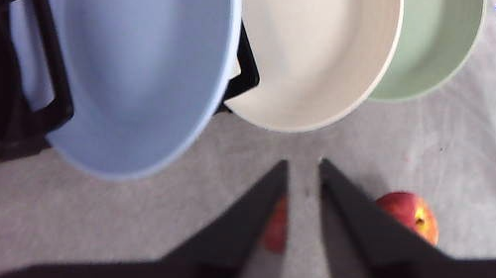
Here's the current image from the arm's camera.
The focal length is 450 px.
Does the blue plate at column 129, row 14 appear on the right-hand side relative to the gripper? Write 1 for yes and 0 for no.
0
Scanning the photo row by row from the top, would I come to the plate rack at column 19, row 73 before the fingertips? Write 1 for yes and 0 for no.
1
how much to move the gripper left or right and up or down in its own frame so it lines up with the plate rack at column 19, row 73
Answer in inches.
Left: 8 inches; down: 1 inch
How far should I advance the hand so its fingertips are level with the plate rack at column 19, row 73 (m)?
0.18 metres
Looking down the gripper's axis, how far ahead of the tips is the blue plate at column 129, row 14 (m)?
0.17 metres
